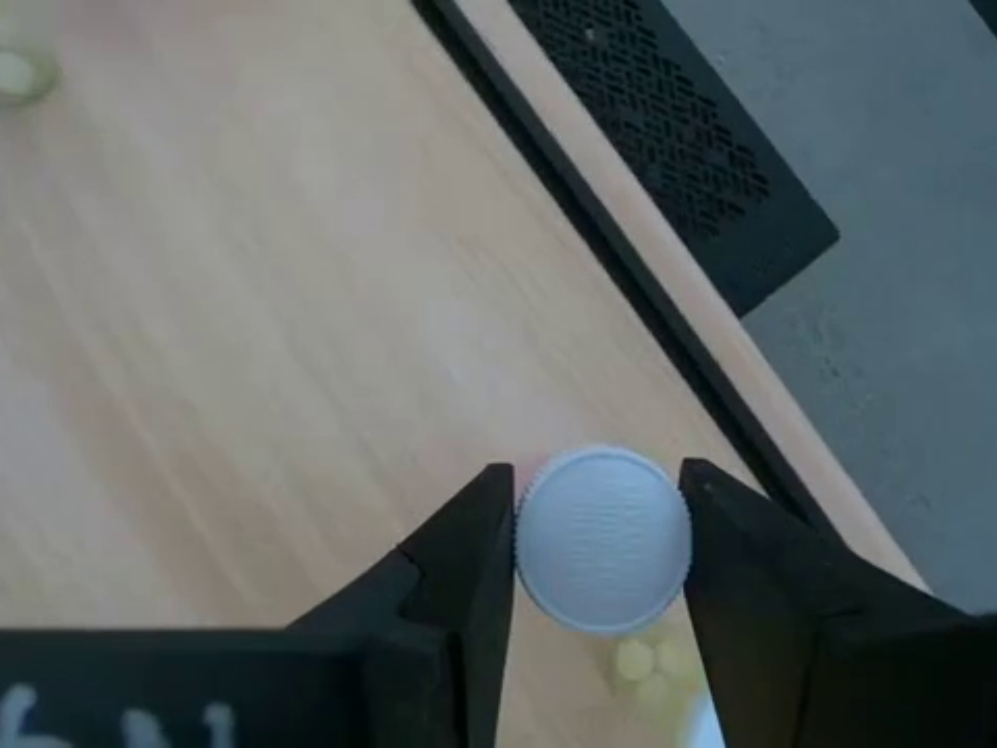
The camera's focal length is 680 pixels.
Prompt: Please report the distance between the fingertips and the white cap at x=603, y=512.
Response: About 16 millimeters.

